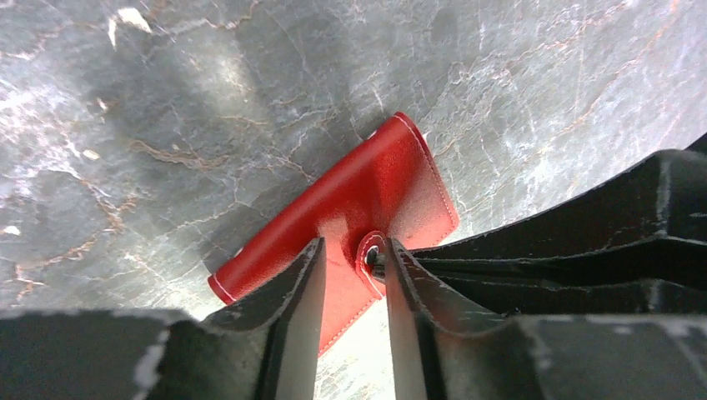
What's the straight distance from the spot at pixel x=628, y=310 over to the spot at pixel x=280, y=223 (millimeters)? It's about 117 millimeters.
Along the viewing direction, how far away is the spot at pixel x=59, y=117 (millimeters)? Looks like 101 millimeters.
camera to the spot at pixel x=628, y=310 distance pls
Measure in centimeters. Somewhere near 7.1 centimeters.
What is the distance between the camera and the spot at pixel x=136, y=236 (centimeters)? About 12.6 centimeters from the camera.
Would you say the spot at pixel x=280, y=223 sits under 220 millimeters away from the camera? yes
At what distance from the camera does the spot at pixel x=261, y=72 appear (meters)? Close to 0.125 meters.
